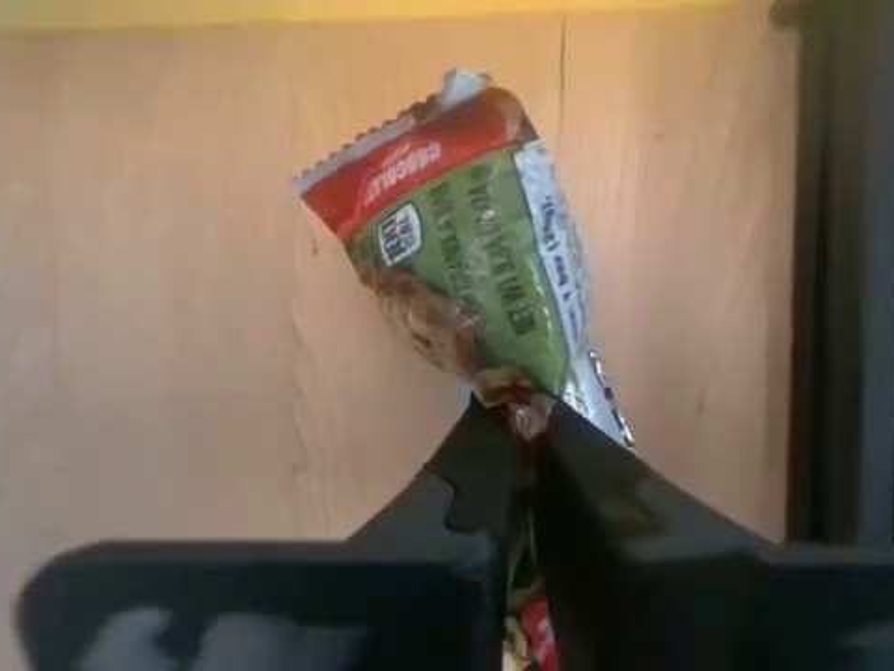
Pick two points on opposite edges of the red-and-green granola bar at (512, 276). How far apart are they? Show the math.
True size ≈ 3.1 cm
Edges: (414, 344), (576, 234)
Size in pixels = sqrt((576 - 414)^2 + (344 - 234)^2) = 196 px
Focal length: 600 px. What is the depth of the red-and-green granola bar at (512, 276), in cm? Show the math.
Depth = focal length * true size / size in pixels = 600 * 3.1 / 196 = 9.5 cm
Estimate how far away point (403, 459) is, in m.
0.12
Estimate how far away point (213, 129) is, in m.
0.12
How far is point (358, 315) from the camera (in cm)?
11.6
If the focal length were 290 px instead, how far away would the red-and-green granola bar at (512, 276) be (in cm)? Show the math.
Depth = focal length * true size / size in pixels = 290 * 3.1 / 196 = 4.6 cm
